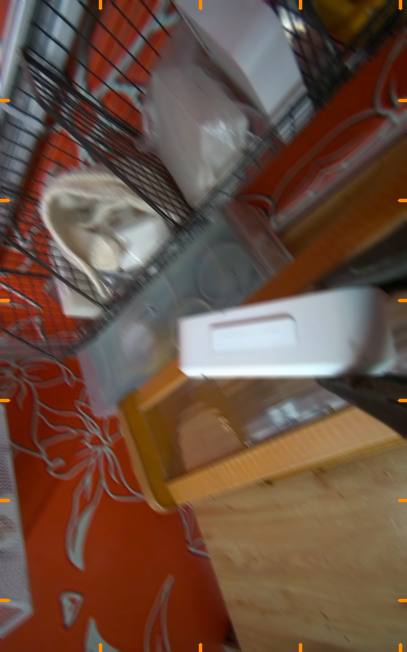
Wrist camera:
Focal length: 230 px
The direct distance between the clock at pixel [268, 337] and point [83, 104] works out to 280 millimeters.
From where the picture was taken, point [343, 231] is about 125 millimeters away.
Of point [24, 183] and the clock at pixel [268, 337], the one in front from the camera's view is the clock at pixel [268, 337].
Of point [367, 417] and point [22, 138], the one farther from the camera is point [22, 138].
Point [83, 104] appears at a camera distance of 214 millimeters.
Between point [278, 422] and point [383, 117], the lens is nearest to point [278, 422].
